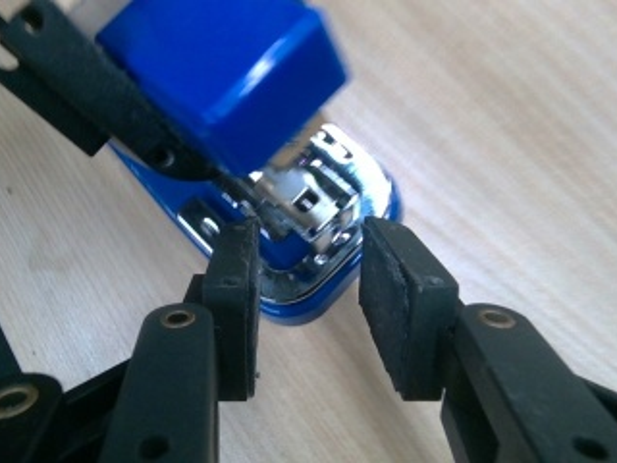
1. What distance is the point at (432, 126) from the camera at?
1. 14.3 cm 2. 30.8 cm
1
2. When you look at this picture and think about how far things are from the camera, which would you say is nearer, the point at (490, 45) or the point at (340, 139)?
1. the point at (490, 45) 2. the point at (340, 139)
2
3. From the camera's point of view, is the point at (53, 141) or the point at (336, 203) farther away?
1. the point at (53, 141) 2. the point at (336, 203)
1
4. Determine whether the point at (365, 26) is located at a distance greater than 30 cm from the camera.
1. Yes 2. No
2
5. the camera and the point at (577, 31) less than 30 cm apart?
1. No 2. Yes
2
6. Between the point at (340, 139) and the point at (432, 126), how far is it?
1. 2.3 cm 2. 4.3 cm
2
